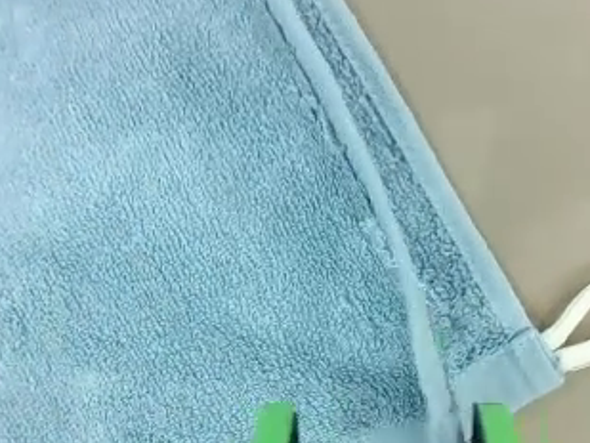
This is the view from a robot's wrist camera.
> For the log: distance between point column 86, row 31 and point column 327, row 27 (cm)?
~6.8 centimetres
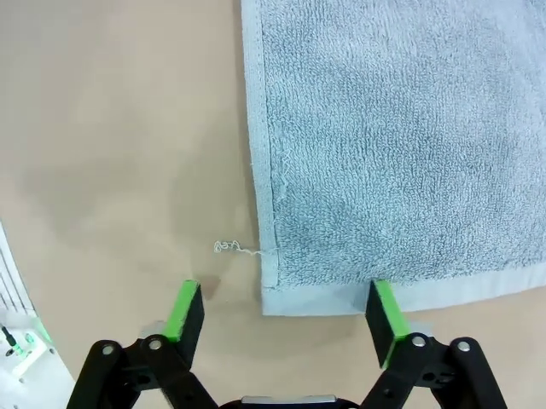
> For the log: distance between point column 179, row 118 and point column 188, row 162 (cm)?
~2.0 centimetres
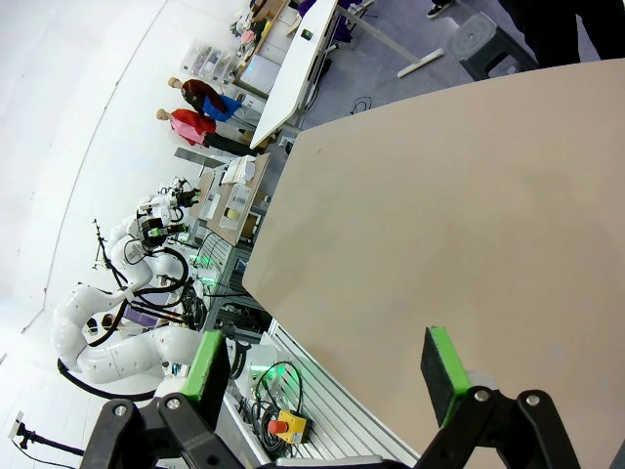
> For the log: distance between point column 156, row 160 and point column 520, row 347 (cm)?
~483.4 centimetres
